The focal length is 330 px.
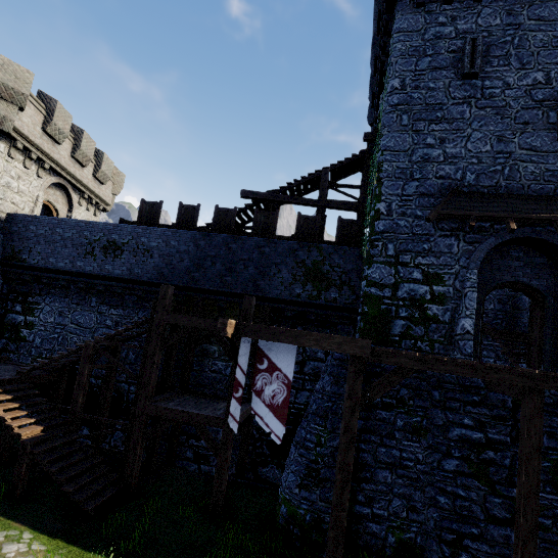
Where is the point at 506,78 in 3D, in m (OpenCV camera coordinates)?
(7.99, -7.01, 11.85)

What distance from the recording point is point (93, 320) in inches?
611

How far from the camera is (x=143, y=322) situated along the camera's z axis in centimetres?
1167

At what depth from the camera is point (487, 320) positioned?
688 inches

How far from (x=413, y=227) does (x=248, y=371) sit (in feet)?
28.6

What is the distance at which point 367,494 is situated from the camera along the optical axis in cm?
914

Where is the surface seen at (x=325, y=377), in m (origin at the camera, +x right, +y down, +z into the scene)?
(1.53, 3.26, 10.57)

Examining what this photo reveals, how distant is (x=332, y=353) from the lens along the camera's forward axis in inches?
435

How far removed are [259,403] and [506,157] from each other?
1142cm

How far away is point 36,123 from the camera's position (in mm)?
17442

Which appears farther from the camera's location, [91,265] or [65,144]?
[65,144]

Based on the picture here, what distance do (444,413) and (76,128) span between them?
965 inches

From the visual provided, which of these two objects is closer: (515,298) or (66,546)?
(66,546)

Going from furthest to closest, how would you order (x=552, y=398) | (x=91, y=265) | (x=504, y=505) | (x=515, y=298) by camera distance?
(x=515, y=298), (x=91, y=265), (x=552, y=398), (x=504, y=505)

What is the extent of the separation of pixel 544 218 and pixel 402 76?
728 centimetres

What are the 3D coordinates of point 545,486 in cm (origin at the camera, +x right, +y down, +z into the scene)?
(723, 566, 856)

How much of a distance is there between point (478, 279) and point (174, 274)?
12215 millimetres

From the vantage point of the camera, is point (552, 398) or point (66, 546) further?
point (552, 398)

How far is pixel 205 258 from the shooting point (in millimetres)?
14782

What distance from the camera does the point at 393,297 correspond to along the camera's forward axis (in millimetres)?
11155

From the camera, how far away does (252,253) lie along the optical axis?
1451 centimetres

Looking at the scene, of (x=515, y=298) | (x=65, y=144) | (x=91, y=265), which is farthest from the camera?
(x=65, y=144)

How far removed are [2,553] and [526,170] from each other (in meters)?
18.0
